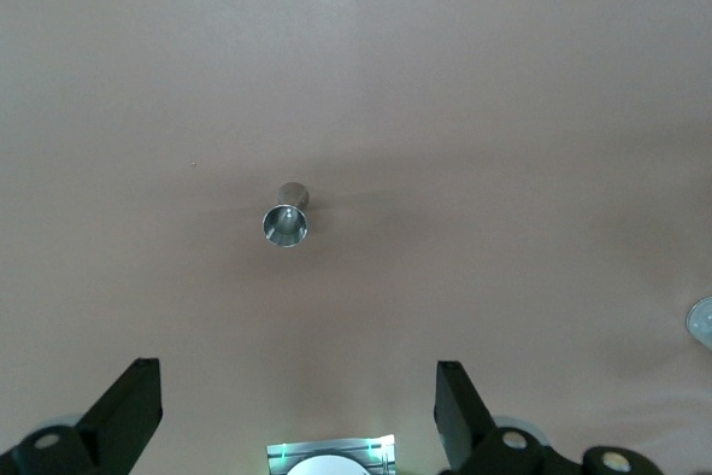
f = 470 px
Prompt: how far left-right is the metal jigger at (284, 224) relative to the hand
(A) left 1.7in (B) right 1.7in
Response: A

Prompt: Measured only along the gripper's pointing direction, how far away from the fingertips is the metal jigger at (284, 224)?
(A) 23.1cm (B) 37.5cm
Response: B

